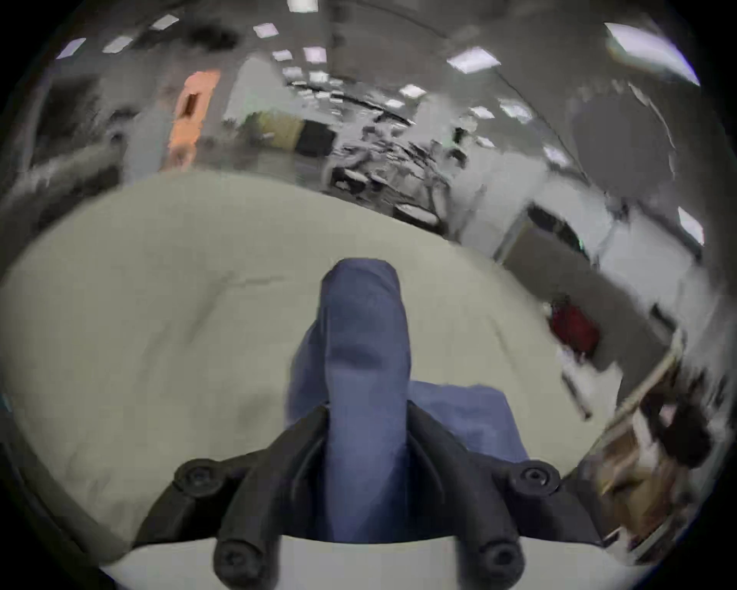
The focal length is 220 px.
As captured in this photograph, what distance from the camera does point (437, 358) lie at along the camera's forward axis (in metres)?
0.338

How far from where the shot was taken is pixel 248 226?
46.0 centimetres

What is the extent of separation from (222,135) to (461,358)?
733.1cm

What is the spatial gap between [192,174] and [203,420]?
1025mm

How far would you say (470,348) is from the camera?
0.395 meters

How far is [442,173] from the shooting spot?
2.123 m

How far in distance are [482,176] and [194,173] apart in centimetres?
378.3

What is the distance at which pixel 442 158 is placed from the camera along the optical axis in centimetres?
215.9

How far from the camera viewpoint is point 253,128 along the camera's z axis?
3861 millimetres

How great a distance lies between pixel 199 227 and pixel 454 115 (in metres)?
6.492

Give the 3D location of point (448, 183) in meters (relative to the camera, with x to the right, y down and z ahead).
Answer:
(1.001, -1.402, 2.386)

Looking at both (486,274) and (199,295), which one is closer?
(199,295)

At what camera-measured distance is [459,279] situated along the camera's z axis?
0.689 meters

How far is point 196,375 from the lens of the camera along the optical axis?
0.573 ft

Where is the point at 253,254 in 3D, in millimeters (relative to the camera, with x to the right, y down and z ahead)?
(-222, -80, 380)

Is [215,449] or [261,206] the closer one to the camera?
[215,449]

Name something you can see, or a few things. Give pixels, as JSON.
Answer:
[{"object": "blue short-sleeved shirt", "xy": [365, 358]}]

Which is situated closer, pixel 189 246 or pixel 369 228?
pixel 189 246
